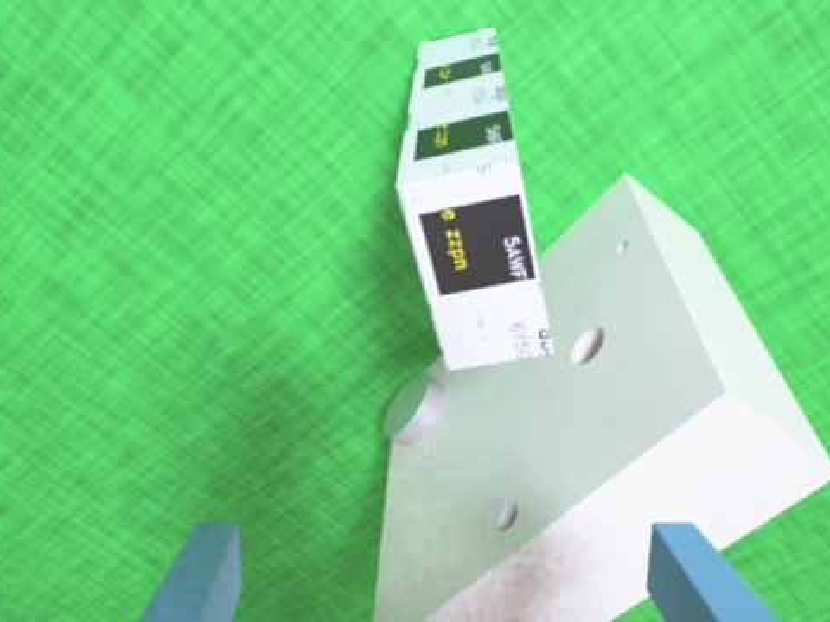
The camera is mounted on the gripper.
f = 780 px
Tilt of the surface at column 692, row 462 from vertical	90 degrees
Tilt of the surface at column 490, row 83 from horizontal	90 degrees
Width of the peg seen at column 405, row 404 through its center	3.3 cm
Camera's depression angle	57 degrees
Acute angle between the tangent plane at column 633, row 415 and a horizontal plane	90 degrees
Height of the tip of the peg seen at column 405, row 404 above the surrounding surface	1.0 cm
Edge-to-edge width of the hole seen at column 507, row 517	1.0 cm
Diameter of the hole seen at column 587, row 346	1.6 cm
